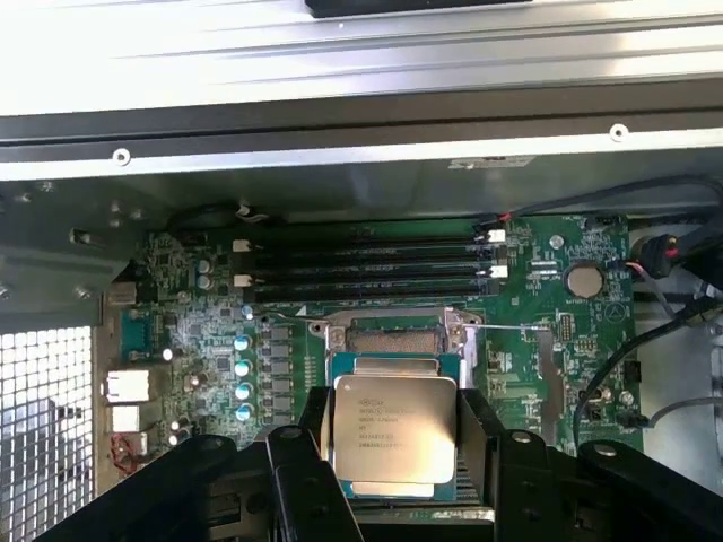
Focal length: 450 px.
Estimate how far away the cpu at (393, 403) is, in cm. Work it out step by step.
Actual size: about 4.4 cm
Opposite edges: (391, 495), (395, 353)
Apparent size = sqrt((395 - 391)^2 + (495 - 353)^2) = 142 px
Distance from the camera = focal length * actual size / apparent size = 450 * 4.4 / 142 = 13.9 cm
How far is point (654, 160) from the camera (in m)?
0.169
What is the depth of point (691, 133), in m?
0.121
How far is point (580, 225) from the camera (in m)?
0.274
